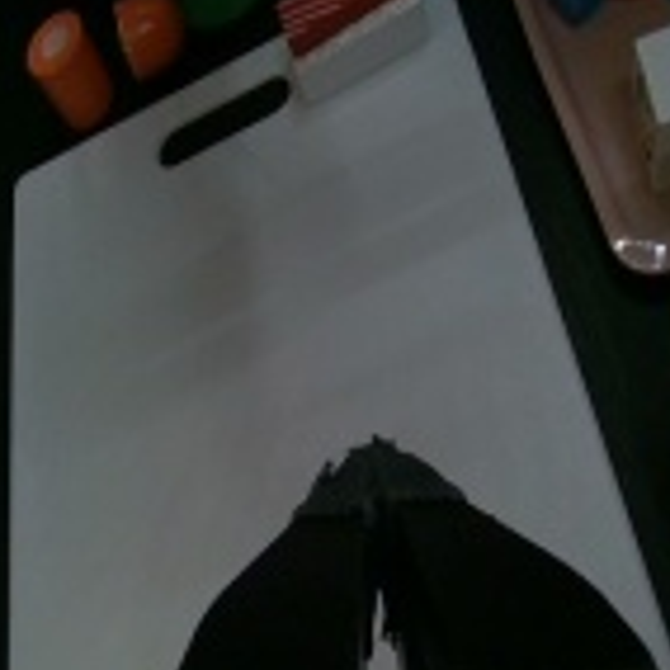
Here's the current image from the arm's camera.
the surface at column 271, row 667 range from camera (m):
0.08
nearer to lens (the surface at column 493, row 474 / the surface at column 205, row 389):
surface at column 493, row 474
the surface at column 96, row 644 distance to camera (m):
0.33
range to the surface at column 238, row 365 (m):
0.37
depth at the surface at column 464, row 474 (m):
0.32
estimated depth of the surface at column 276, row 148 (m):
0.42
